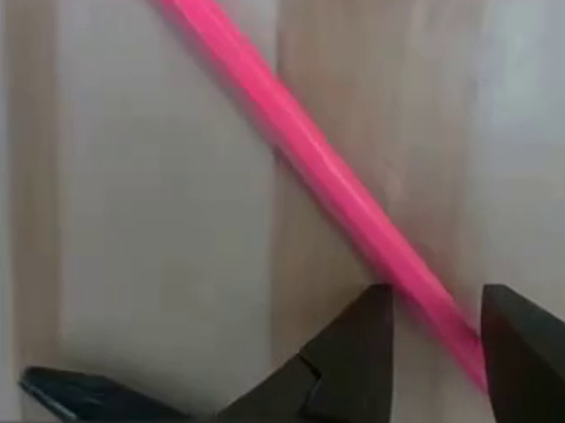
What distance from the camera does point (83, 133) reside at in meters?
0.104

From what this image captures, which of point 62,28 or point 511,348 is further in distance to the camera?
point 62,28

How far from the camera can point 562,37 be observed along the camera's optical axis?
10.3 centimetres

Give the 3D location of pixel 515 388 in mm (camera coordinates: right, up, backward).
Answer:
(35, -27, -80)

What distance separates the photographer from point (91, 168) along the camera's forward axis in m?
0.105

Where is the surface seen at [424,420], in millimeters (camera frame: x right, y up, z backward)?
(29, -43, -113)

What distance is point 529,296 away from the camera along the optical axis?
110 mm

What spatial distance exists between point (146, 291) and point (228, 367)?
0.021 meters

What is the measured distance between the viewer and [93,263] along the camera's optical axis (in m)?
0.107

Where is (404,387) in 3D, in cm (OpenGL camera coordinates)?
(2.5, -3.5, -11.2)

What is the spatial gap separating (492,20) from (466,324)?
59 mm

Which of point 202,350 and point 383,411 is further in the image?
point 202,350

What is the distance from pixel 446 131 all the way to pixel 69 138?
6.7 centimetres

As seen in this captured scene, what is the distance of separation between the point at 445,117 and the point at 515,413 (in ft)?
0.177

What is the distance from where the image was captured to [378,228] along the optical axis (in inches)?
4.15

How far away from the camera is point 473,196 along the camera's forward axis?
10.7 cm

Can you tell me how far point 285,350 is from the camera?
11.0 cm

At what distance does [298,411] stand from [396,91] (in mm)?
64

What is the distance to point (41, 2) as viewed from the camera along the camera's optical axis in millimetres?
101

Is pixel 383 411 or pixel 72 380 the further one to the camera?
pixel 72 380
